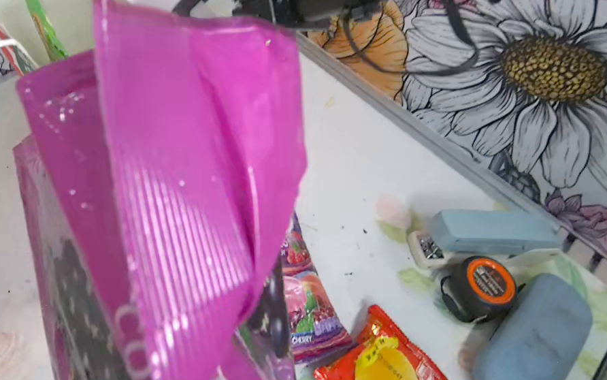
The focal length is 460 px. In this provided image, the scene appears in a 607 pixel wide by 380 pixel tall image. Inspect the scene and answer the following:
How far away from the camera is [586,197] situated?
721mm

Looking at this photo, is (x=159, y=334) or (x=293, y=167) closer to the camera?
(x=159, y=334)

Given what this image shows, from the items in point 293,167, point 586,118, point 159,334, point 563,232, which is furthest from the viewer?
point 563,232

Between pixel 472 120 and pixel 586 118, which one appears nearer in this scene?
pixel 586 118

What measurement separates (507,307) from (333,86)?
1.108ft

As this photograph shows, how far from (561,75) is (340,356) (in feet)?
1.361

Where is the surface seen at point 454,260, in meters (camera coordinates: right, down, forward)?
(0.157, 0.067, 0.608)

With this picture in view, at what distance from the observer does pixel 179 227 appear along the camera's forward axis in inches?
2.92

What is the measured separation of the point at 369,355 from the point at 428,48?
423 mm

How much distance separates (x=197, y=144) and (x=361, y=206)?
1.818 ft

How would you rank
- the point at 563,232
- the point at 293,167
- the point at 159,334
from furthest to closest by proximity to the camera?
1. the point at 563,232
2. the point at 293,167
3. the point at 159,334

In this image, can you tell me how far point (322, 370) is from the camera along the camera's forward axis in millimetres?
494

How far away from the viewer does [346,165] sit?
655mm

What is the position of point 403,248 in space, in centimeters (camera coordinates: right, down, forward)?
(10.6, 5.8, 61.1)

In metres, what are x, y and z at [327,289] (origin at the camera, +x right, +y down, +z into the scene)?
(0.018, 0.098, 0.556)

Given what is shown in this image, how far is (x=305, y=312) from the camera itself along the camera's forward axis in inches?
19.59

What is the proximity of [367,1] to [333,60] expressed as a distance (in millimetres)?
580

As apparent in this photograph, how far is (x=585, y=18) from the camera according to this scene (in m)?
0.598

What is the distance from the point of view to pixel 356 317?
1.805ft

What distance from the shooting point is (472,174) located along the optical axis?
714 mm

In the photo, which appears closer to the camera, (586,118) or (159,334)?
(159,334)

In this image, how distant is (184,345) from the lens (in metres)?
0.071

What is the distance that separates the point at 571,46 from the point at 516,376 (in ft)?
1.141
